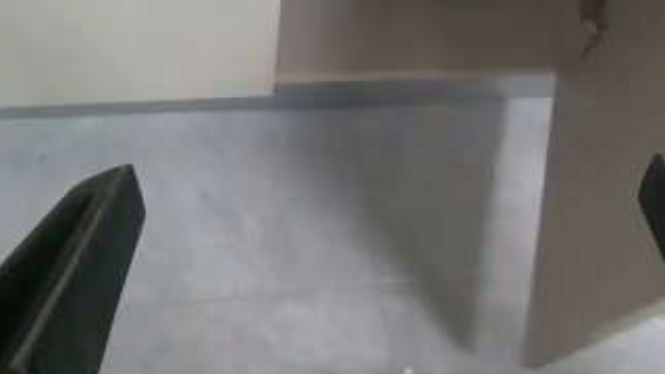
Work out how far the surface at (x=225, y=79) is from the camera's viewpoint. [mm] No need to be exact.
about 811 millimetres

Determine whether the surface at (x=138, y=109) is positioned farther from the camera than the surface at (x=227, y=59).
yes

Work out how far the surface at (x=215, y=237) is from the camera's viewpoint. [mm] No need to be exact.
about 881 millimetres

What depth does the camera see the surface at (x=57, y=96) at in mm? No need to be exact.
about 786 millimetres

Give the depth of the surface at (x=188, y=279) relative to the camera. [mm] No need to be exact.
about 854 millimetres

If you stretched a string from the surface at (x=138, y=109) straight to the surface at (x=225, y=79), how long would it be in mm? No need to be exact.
about 183 millimetres

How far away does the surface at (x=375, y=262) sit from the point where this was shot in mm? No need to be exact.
about 900 millimetres

